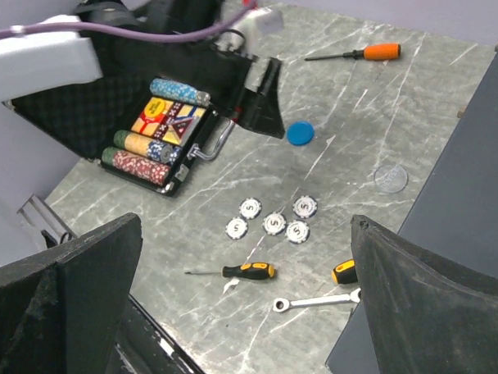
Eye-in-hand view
> Along the gripper's forward direction, how far do the fingertips have left to the black-and-yellow-handled screwdriver at (257, 271)?
1: 62.1 cm 2: 39.0 cm 3: 15.4 cm 4: 24.5 cm
3
> Tell me the sideways distance I'd have to cover to line up with the black-and-yellow-handled screwdriver at (257, 271).
Right: 0.5 cm
